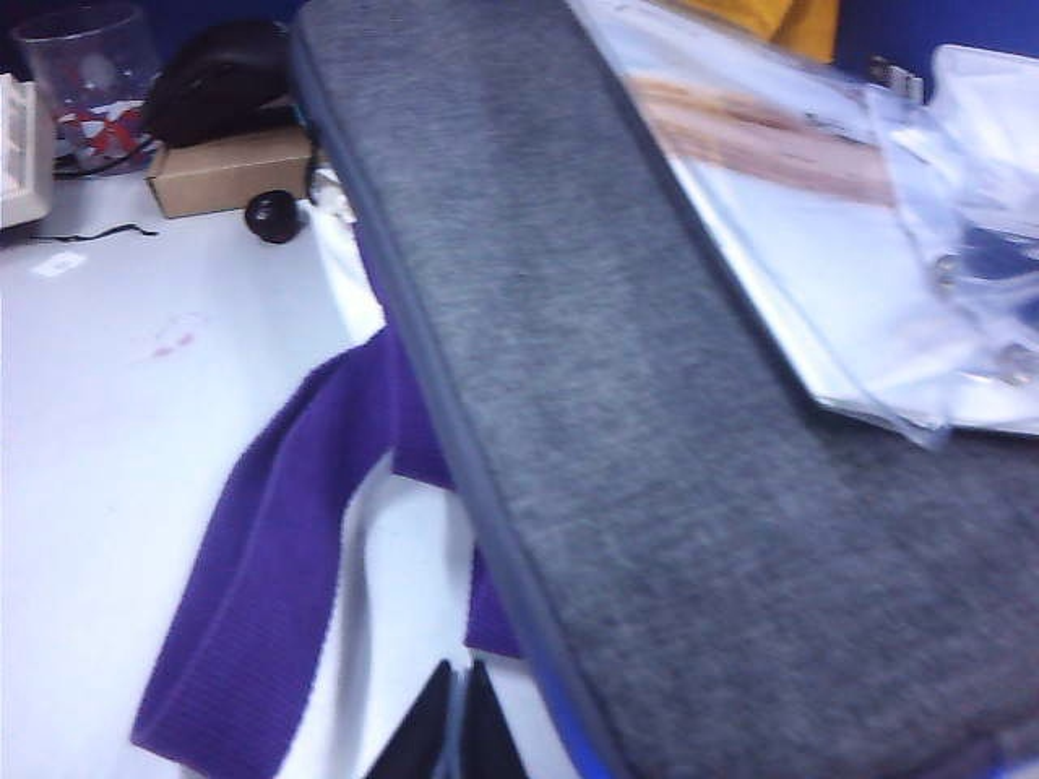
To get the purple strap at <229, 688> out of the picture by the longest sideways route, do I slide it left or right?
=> Right
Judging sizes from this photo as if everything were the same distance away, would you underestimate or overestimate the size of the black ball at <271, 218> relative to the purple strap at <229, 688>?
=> Underestimate
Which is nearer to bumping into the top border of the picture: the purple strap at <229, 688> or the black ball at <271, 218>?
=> The black ball
